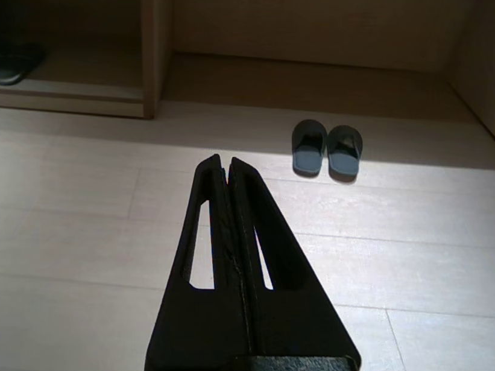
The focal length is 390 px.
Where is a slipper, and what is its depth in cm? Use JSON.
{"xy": [307, 131], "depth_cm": 123.1}
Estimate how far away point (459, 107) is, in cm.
147.8
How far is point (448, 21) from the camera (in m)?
1.523
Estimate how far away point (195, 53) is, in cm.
170.4
